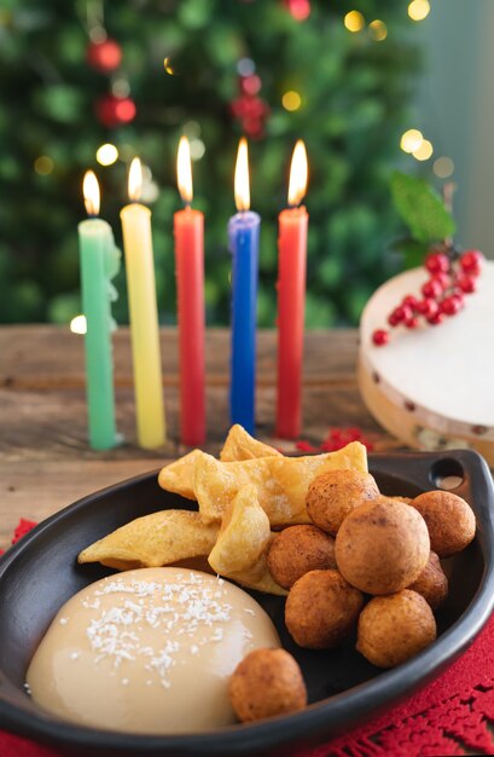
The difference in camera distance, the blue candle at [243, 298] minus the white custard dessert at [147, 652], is 21.6 centimeters.
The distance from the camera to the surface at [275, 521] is 69.1 centimeters.
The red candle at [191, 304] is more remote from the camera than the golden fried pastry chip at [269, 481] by 14.3 centimeters.
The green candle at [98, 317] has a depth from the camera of 83.3 centimeters.
